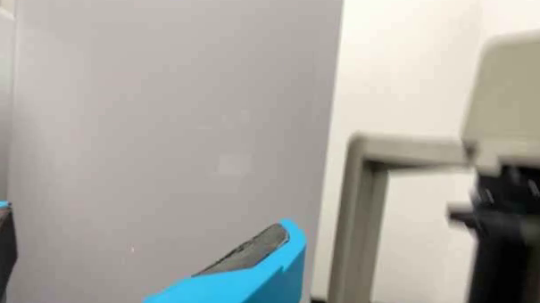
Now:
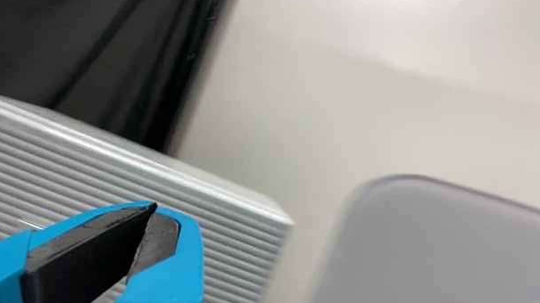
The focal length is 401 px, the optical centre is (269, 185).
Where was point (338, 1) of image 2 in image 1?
out of view
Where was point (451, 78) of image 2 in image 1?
out of view
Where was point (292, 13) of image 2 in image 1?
out of view
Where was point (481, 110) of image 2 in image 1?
out of view
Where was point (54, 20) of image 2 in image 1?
out of view
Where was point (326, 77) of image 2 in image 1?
out of view
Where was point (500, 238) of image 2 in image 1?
out of view
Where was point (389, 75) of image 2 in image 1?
out of view
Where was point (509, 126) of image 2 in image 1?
out of view
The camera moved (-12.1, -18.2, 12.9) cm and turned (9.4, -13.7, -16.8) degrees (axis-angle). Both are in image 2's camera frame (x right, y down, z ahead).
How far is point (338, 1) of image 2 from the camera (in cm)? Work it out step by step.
In image 1: out of view, so can't triangulate
Depth by eye: about 96.0 cm
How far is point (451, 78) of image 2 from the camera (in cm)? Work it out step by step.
In image 1: out of view, so can't triangulate
Depth by eye: about 84.9 cm
